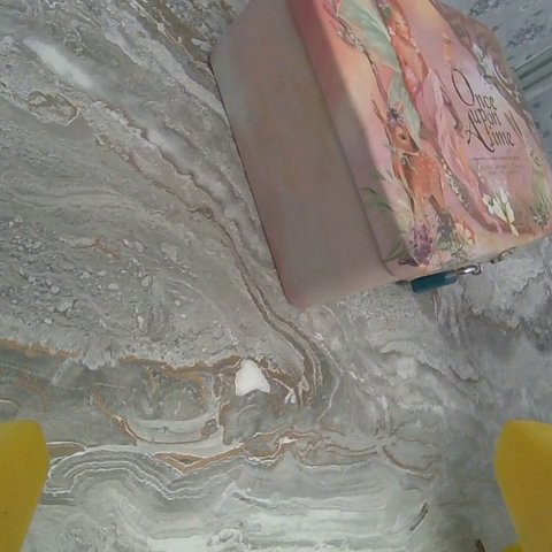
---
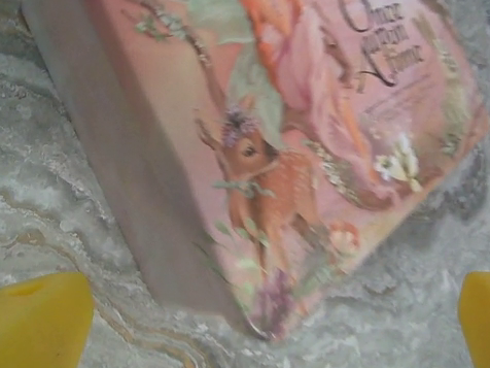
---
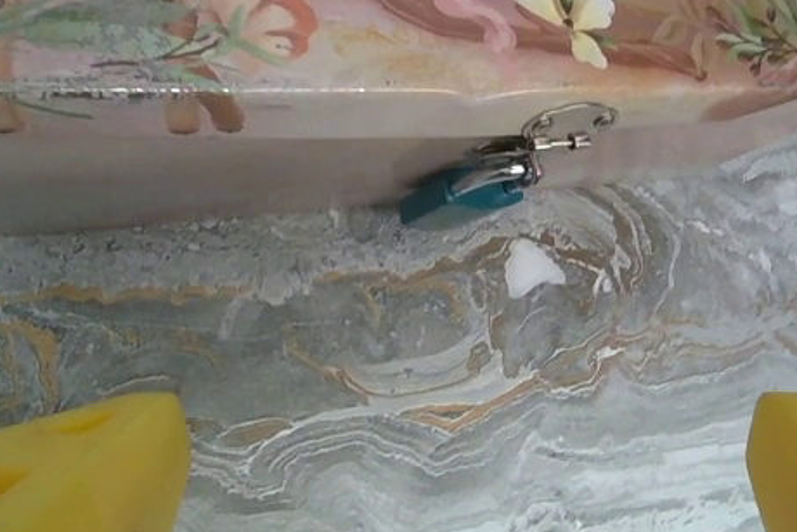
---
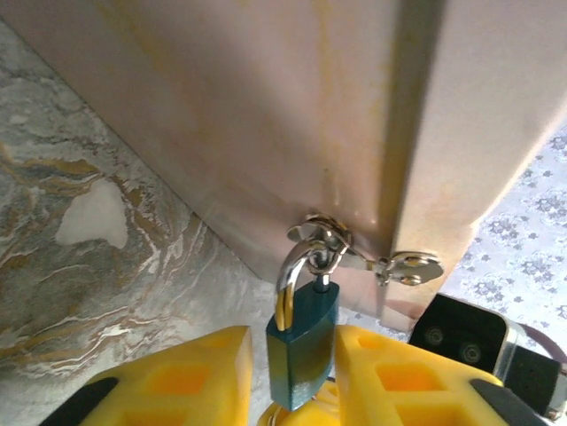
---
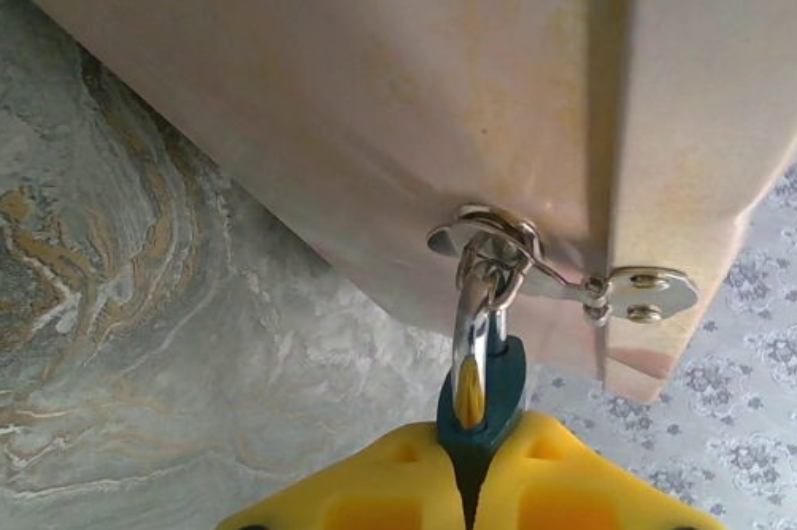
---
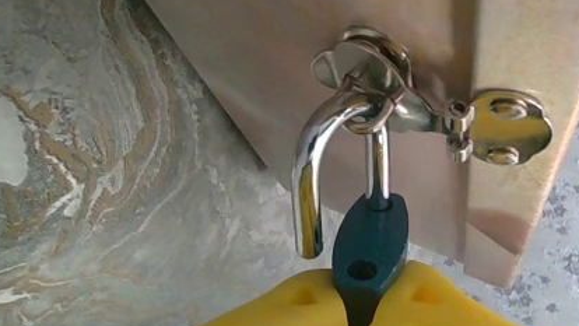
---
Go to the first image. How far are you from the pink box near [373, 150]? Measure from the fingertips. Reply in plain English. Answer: 5.9 inches in a straight line.
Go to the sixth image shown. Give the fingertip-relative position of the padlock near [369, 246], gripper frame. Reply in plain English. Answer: 0.1 inches right, 0.6 inches up and 0.1 inches back, gripper frame.
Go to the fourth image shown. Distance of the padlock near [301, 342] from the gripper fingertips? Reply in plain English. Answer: approx 0.4 inches
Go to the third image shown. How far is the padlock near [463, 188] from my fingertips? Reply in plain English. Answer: The fingertips are 3.2 inches from the padlock near [463, 188].
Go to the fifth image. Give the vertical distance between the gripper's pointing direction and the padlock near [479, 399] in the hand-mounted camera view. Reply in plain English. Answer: Around 0.7 inches up, I think.
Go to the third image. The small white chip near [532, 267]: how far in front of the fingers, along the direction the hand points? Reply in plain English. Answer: 4.5 inches.
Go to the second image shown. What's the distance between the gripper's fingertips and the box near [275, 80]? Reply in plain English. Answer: I'd put it at 3.7 inches.
